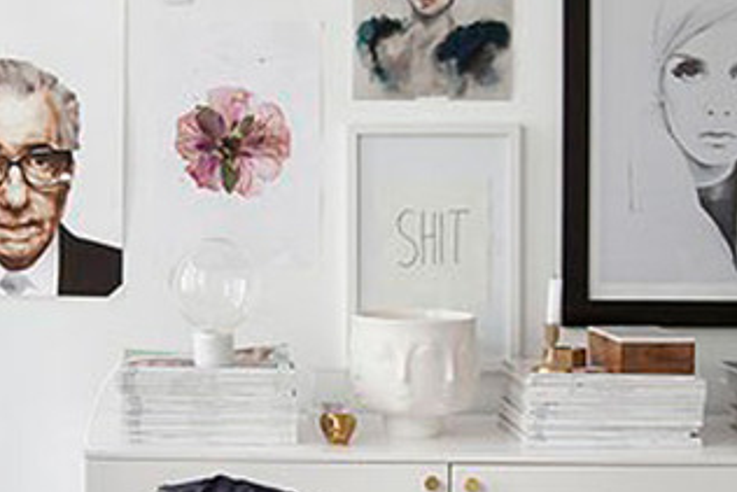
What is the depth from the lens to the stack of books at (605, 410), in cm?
289.8
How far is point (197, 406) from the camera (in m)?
2.924
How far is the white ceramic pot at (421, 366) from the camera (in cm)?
297.3
